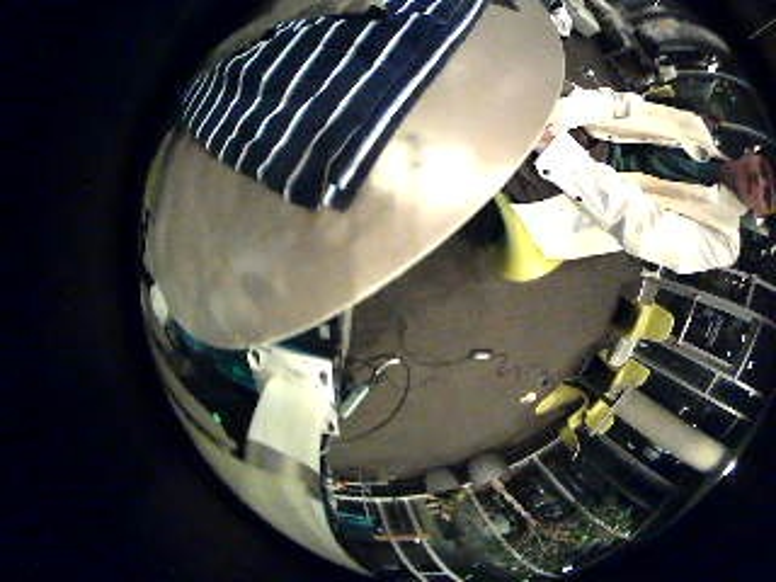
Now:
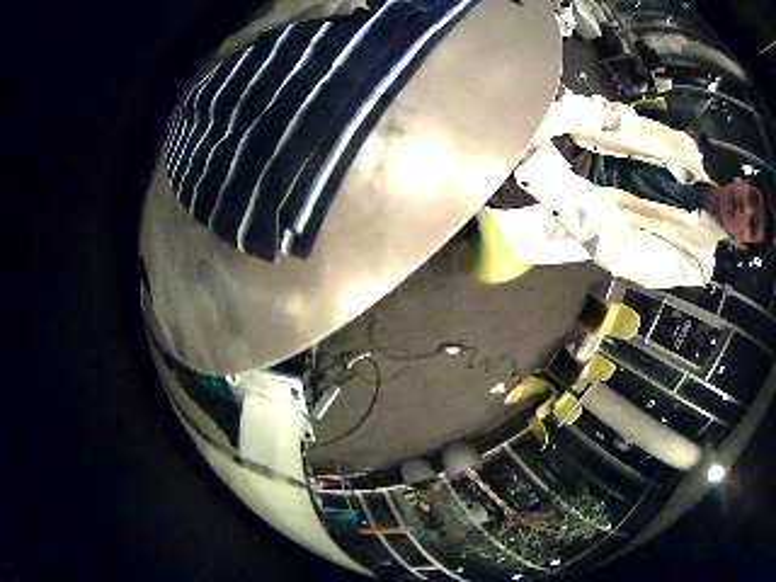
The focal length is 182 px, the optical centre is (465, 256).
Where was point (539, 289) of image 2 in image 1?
[570, 291]
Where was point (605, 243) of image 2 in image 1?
[631, 224]
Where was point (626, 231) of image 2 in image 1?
[652, 211]
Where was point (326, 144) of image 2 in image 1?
[370, 120]
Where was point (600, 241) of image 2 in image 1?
[626, 222]
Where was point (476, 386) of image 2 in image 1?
[506, 394]
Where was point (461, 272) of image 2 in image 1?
[490, 274]
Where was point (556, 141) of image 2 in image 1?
[572, 133]
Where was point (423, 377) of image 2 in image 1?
[452, 383]
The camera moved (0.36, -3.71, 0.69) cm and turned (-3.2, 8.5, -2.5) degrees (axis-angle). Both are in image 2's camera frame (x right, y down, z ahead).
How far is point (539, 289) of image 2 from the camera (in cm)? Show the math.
In image 1: (570, 291)
Lens distortion: too large to triangulate
Estimated depth: about 153.1 cm
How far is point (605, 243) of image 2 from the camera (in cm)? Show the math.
In image 1: (631, 224)
Lens distortion: too large to triangulate
Estimated depth: about 31.0 cm
